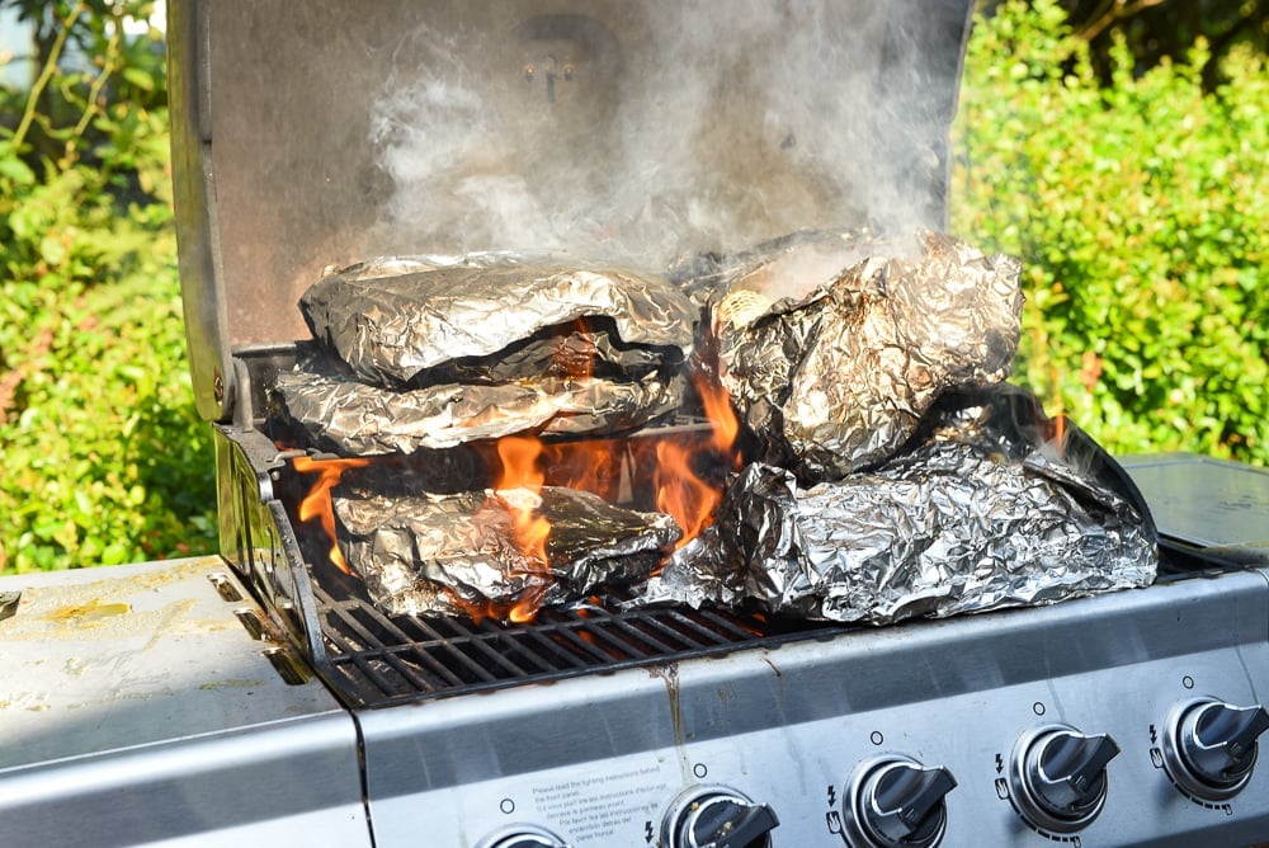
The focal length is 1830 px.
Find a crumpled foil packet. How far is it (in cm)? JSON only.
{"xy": [920, 533], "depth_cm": 107.3}
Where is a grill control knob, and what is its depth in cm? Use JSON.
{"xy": [1060, 776], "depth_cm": 100.9}
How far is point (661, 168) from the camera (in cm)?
147.2
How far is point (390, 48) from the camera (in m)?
1.36
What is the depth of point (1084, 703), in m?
1.04
